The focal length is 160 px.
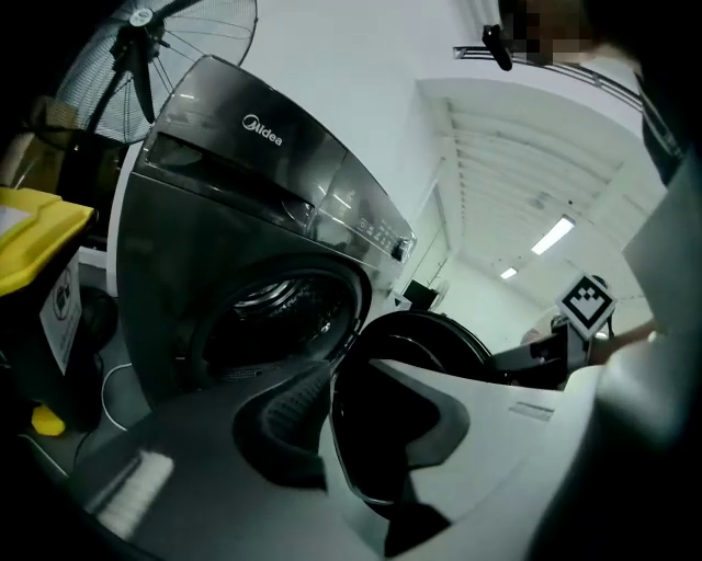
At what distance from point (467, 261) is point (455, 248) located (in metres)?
0.627

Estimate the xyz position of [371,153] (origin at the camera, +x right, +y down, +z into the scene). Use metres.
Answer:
(0.148, -0.933, 1.042)

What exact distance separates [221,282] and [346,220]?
18.7 centimetres

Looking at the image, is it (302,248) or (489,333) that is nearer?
(302,248)

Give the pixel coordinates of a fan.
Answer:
(143,55)

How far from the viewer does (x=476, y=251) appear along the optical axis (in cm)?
426.1

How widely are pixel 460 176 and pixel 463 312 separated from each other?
152.97 inches

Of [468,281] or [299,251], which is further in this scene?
[468,281]

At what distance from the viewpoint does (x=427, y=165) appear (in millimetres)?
1603

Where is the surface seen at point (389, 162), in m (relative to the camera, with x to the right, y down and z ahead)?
(0.326, -0.995, 1.207)

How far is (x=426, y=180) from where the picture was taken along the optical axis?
68.60 inches

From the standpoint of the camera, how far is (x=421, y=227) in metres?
2.598

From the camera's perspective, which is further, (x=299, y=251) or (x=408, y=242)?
(x=408, y=242)

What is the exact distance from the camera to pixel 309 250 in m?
0.225

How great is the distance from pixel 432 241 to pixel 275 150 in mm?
3787

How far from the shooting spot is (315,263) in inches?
9.72

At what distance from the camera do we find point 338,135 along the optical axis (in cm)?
81.3

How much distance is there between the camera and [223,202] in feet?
0.428
